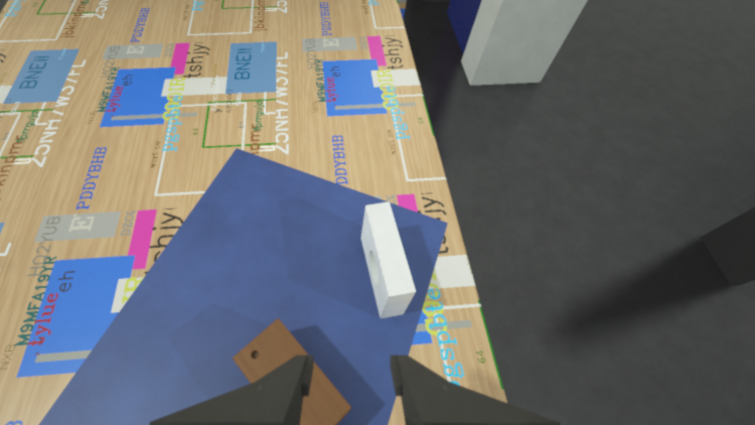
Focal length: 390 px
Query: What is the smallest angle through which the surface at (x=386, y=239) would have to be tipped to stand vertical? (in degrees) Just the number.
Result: 90
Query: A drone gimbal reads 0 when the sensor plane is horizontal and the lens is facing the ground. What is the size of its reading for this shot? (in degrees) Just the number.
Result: 30
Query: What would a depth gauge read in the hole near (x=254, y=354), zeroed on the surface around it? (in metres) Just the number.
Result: 0.004
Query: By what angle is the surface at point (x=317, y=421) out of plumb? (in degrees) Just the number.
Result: 90
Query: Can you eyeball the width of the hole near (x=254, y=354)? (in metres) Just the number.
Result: 0.006
